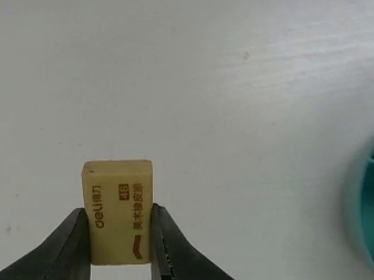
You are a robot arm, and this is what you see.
Before I go further, how long is the tan eraser seen at x=115, y=188, in centimetres? A rough figure will do. Reply in plain English.
4 cm, roughly.

How much is the width of the tan eraser seen at x=115, y=188, in centimetres? A rough figure will do. Reply in plain English.
Probably around 2 cm.

How far is the teal cup seen at x=373, y=225 away from the tan eraser seen at x=115, y=188, in centimetres? A rough figure will do. Reply in plain English.
24 cm

hey which is further back, the bench seen at x=168, y=25 or the tan eraser seen at x=115, y=188
Reply in plain English.
The more distant is the bench.

